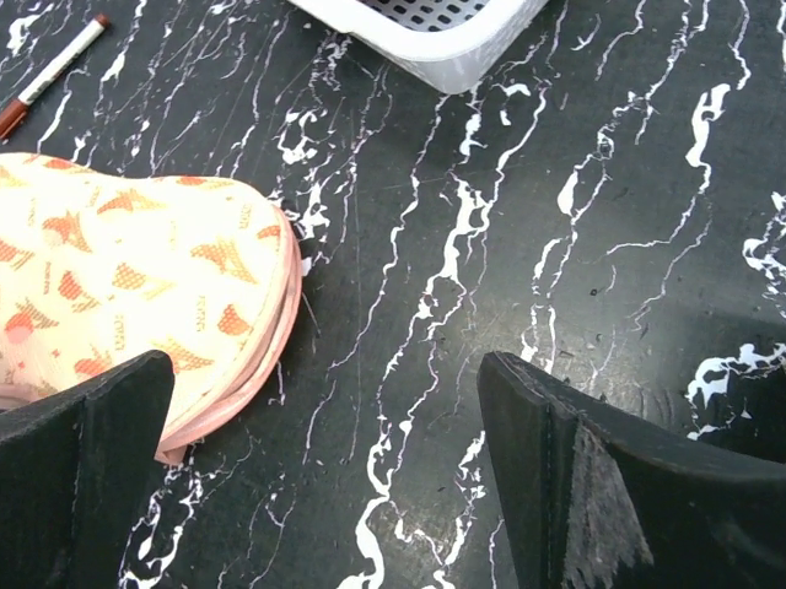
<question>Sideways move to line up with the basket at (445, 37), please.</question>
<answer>52 mm to the right</answer>
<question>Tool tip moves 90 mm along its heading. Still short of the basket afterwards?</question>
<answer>yep</answer>
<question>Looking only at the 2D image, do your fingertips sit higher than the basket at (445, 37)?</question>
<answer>nope</answer>
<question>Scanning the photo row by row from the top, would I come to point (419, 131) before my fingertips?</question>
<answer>yep</answer>
